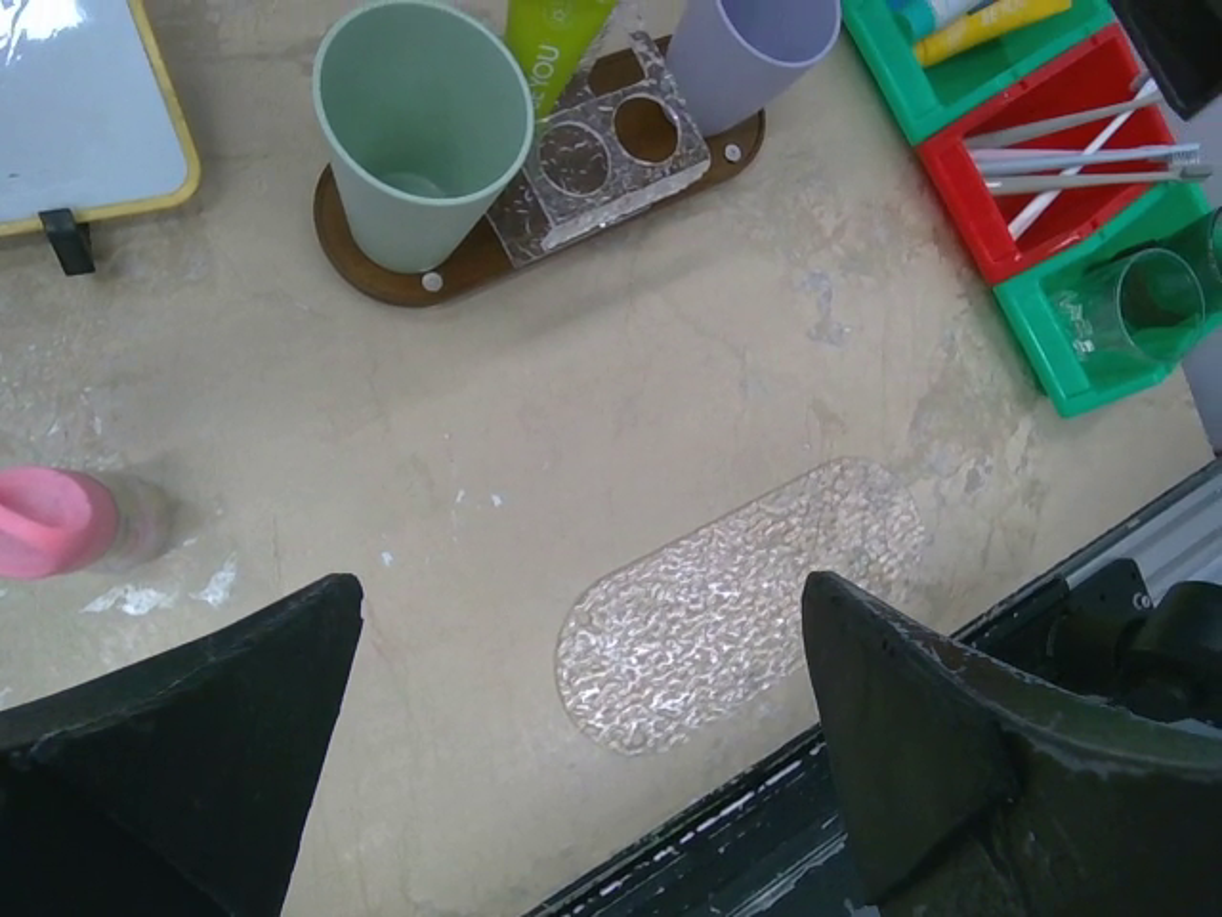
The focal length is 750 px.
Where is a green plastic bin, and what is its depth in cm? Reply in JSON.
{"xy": [927, 100], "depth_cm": 53.6}
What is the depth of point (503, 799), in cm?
43.7
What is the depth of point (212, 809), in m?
0.09
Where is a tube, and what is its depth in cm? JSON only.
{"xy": [930, 52], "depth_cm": 55.3}
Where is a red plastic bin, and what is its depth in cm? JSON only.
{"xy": [1096, 71], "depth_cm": 56.5}
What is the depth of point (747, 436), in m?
0.51
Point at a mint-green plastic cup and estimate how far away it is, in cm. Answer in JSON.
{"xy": [422, 96], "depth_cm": 35.3}
